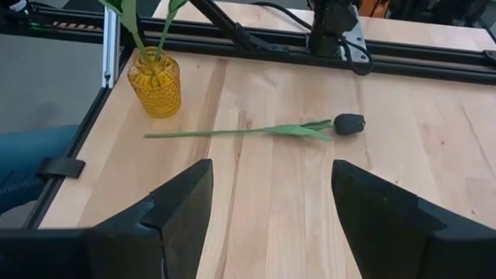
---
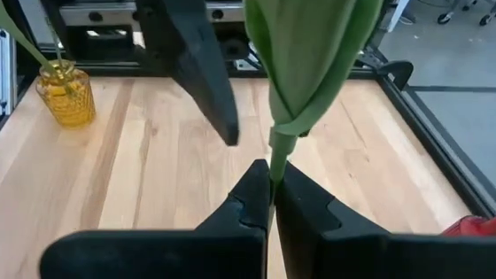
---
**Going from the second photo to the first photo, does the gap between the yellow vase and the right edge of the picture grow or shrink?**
shrink

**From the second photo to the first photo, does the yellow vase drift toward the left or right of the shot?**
right

